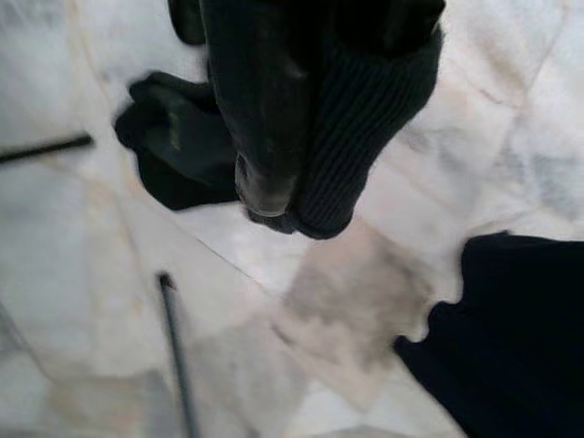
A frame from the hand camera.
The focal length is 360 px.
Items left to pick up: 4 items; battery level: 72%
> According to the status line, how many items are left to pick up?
4 items
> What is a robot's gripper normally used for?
It is used to grasp, hold and move objects.
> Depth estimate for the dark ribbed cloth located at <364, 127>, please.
Around 6.4cm
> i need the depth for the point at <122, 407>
Around 74.8cm
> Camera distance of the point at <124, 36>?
Around 56.4cm
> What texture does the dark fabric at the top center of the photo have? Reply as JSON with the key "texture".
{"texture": "ribbed"}
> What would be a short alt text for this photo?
Gripper and dark fabric above a pale floor
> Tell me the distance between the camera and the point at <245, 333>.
Around 68.3cm
